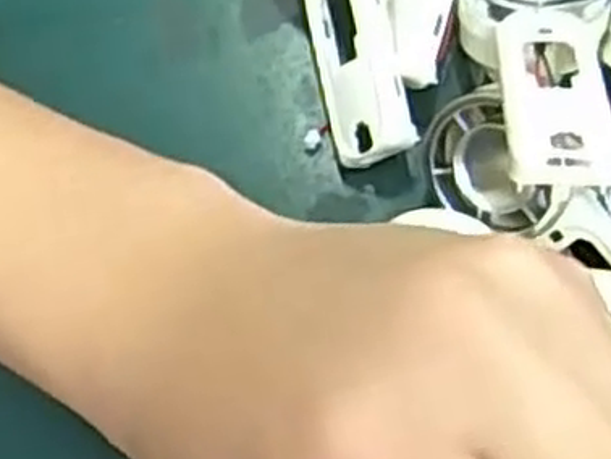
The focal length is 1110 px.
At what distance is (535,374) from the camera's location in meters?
0.149

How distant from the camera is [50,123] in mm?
242

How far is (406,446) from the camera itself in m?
0.140

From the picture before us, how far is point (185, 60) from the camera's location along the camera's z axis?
31.7 centimetres

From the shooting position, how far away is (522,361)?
149 millimetres

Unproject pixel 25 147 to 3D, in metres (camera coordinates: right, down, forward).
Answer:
(-0.060, -0.017, 0.236)

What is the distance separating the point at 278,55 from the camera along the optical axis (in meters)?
0.323

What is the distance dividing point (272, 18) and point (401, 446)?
0.209m

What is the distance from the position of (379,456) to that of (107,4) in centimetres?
22.1

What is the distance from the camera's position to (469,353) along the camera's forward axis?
14.7 centimetres

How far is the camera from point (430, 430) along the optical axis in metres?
0.141

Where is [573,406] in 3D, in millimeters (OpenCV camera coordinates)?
(36, 24, 149)

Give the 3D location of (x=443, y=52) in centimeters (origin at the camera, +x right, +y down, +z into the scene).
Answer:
(3.7, -4.8, 30.2)

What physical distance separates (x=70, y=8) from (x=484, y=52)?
12.2 cm

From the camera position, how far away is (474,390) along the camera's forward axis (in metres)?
0.145
